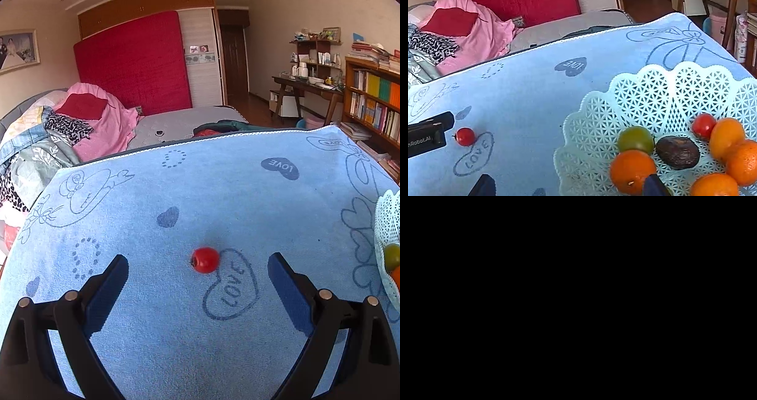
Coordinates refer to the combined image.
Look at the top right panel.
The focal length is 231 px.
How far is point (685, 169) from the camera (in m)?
0.178
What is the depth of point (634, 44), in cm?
41.3
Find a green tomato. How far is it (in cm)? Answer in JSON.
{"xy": [636, 138], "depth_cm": 20.2}
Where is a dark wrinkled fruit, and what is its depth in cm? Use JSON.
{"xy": [677, 152], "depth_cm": 18.0}
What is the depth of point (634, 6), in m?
3.595
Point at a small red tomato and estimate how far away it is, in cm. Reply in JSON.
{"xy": [704, 125], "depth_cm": 20.2}
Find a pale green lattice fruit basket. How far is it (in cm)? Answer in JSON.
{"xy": [682, 93], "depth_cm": 23.8}
